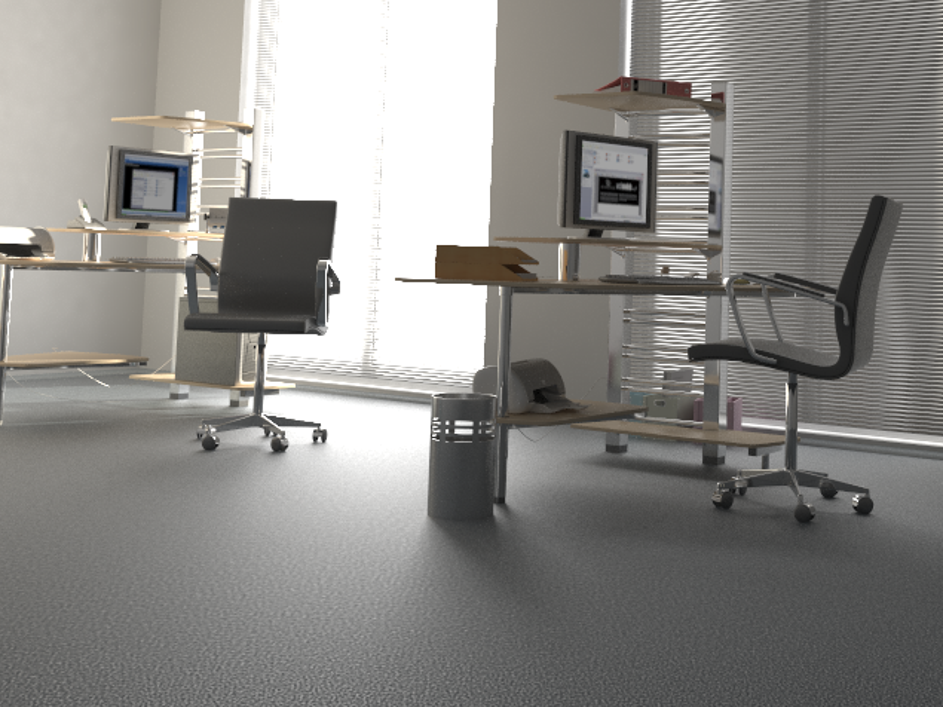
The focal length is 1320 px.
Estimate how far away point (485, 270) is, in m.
4.549
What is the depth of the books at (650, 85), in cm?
542.5
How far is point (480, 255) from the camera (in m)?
4.554
